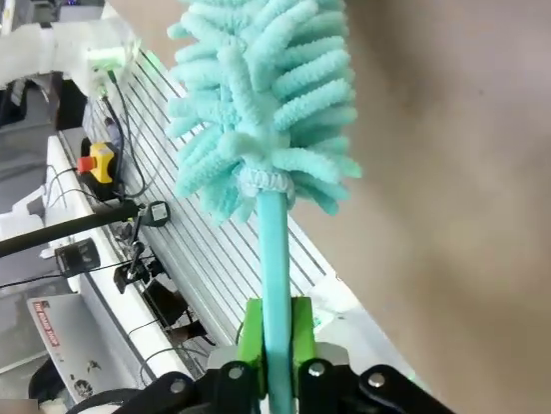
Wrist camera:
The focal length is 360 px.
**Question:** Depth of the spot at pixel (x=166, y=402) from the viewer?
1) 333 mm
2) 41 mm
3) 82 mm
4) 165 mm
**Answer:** 3

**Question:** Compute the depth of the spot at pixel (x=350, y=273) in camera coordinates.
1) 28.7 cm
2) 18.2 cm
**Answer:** 1

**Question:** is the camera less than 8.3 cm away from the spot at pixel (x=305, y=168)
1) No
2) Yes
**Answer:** 1

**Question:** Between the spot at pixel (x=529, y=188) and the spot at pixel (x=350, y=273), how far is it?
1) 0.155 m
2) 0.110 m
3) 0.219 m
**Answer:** 1

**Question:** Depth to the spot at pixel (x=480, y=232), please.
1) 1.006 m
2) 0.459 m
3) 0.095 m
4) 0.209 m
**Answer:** 4

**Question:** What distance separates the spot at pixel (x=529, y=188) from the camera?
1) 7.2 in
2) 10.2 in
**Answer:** 1

